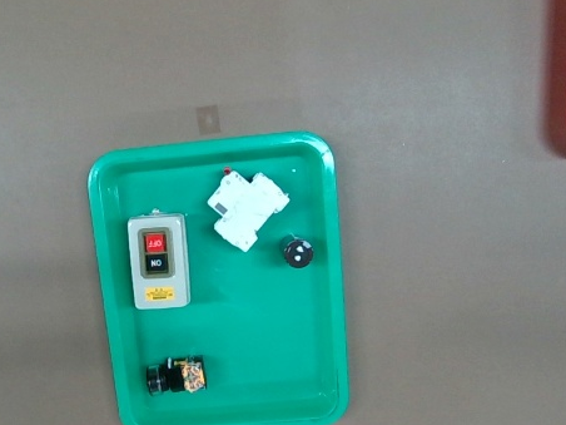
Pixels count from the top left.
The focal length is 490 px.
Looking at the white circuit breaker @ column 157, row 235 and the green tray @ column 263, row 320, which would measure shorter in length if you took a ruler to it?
The white circuit breaker
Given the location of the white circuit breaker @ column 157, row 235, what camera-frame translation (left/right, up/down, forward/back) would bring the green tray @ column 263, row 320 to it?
Left: 11.6 centimetres, up: 9.5 centimetres, back: 6.3 centimetres
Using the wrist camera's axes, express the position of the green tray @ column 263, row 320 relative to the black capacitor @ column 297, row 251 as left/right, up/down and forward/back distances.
Left: 2.8 centimetres, down: 7.9 centimetres, forward: 6.4 centimetres
